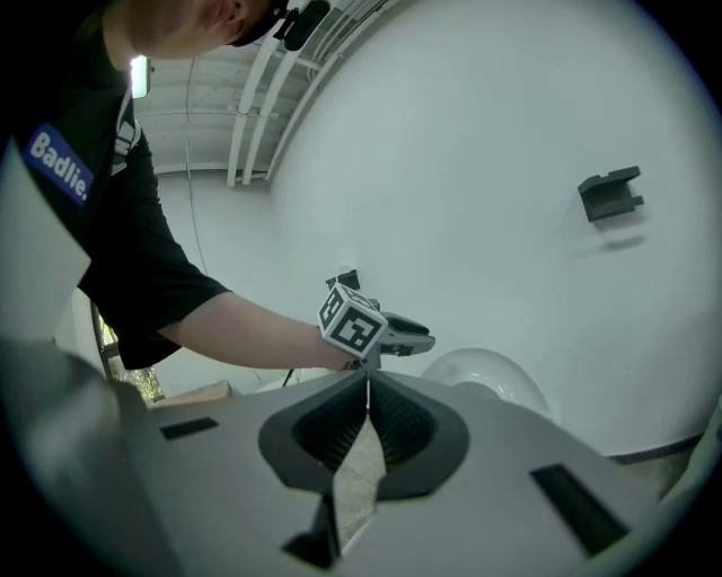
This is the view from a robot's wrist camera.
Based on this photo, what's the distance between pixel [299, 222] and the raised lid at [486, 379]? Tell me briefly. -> roughly 1.448 m
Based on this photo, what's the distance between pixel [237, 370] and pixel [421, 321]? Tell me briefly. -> roughly 1.705 m
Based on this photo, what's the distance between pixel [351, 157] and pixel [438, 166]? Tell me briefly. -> roughly 0.502 m
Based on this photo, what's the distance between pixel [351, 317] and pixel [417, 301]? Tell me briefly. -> roughly 0.534 m
